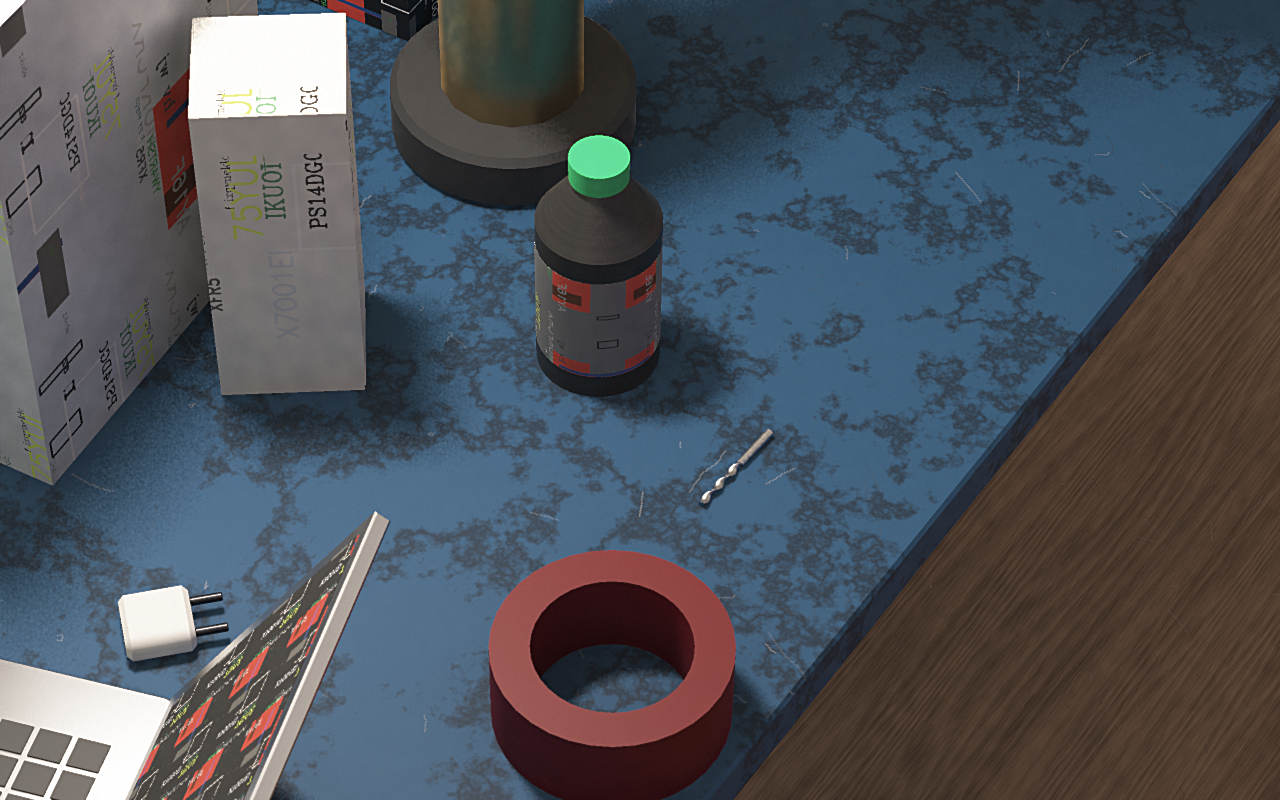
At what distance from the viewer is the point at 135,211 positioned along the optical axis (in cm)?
163.8

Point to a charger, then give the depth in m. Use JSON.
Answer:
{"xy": [163, 622], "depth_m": 1.589}

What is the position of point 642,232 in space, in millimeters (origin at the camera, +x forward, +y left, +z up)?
(1642, -1, 82)

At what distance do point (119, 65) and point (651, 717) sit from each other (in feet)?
1.29

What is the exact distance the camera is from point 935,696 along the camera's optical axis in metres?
2.41

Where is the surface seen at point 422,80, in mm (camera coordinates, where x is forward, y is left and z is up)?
(1813, 118, 173)

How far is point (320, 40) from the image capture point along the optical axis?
1.60m

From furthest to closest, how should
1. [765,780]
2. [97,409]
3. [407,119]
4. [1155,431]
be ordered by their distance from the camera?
[1155,431] → [765,780] → [407,119] → [97,409]

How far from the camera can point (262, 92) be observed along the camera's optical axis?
157.3 cm

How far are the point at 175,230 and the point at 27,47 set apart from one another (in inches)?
8.37

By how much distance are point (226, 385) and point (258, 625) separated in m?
0.24

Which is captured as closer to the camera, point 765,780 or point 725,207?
point 725,207

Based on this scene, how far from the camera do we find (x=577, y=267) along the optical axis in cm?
164.1

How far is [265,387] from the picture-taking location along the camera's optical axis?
5.588ft

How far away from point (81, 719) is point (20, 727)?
0.092 feet

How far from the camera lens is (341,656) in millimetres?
1597

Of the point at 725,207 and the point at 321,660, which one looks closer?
the point at 321,660

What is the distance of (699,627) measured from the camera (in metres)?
1.55
